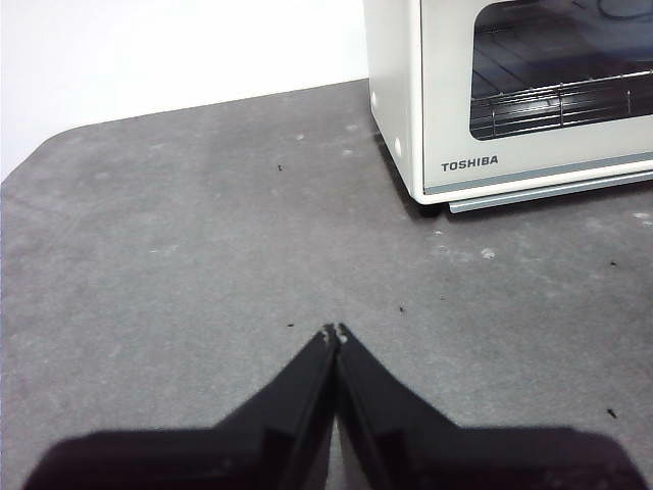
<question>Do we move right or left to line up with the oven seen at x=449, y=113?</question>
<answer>Right</answer>
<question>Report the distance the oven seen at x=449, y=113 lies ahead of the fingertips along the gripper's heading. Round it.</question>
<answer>22 cm</answer>
